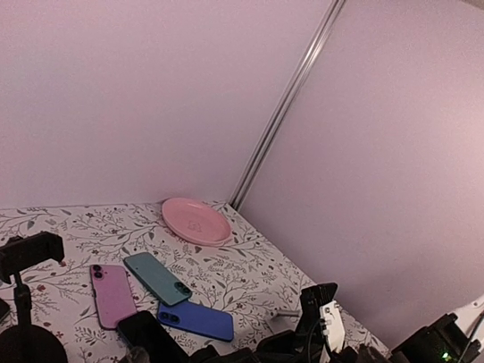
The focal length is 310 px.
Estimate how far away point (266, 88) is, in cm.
85.0
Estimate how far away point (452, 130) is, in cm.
63.3
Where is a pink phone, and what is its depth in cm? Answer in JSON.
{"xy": [113, 294], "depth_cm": 48.2}
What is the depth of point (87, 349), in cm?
37.4
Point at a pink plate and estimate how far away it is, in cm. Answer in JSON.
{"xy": [193, 221], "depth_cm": 82.1}
